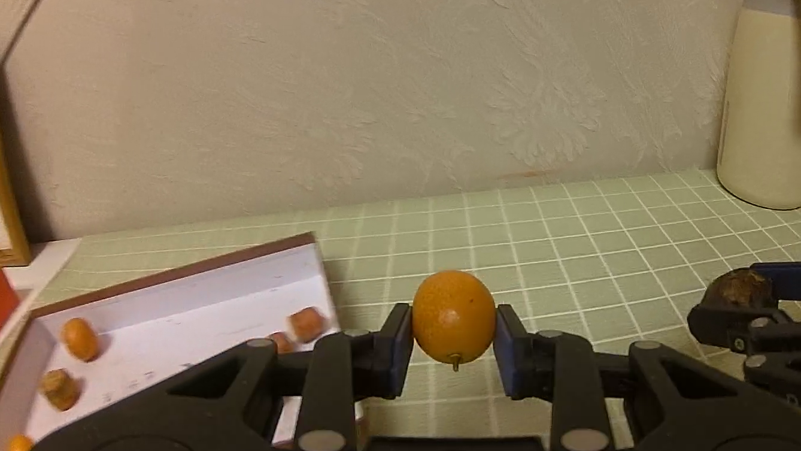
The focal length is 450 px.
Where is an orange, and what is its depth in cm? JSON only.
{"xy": [454, 309], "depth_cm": 14.1}
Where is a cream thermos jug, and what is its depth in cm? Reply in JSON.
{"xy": [780, 60], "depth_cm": 34.4}
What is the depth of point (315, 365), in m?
0.087
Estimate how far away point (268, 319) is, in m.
0.341
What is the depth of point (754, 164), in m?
0.410
